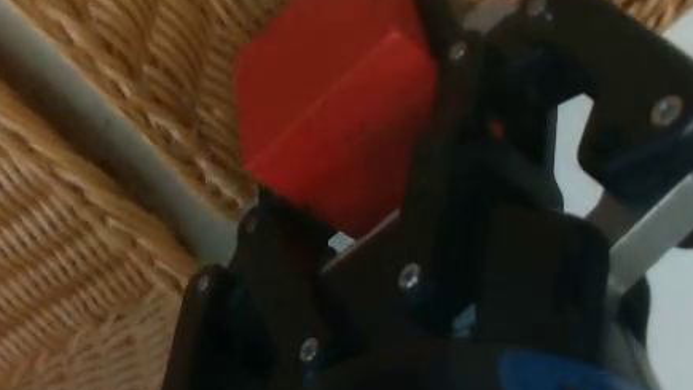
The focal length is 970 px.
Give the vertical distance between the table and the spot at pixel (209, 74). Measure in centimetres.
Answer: Its height is 2.7 cm.
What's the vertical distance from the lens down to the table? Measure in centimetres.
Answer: The camera is at 30.0 cm.
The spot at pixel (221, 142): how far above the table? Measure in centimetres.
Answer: It's 4.7 cm up.
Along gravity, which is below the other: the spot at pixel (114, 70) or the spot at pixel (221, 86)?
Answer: The spot at pixel (221, 86) is lower.
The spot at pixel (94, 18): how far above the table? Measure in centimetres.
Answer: It's 4.6 cm up.
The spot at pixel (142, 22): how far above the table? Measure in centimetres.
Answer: It's 3.3 cm up.
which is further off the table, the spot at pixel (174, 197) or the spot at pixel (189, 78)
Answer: It's the spot at pixel (189, 78).
